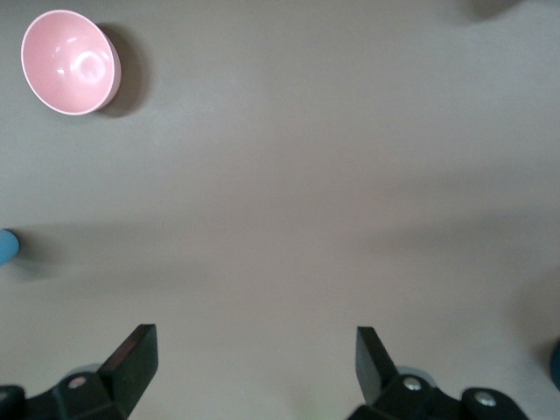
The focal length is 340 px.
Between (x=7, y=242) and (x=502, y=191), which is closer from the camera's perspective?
(x=502, y=191)

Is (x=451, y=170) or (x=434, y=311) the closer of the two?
(x=451, y=170)

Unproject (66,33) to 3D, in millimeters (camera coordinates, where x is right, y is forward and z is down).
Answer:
(-313, 485, -257)

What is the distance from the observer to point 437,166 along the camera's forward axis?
0.511 meters

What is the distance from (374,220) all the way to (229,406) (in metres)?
0.460

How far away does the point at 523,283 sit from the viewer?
54.4 cm

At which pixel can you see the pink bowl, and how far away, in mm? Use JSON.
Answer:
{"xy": [68, 61], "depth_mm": 507}

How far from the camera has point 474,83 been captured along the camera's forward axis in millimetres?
477

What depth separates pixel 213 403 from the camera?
660 millimetres

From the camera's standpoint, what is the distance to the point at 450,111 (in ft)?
1.607

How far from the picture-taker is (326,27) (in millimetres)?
476

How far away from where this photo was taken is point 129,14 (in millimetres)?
495

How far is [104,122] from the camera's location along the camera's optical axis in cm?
53.9

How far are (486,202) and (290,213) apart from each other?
0.303 m

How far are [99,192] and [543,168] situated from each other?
702mm

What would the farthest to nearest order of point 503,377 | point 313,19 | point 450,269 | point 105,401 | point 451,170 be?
1. point 503,377
2. point 450,269
3. point 451,170
4. point 313,19
5. point 105,401

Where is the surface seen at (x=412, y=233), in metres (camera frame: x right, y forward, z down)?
(0.208, 0.540, 0.035)

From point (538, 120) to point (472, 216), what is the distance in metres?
0.163
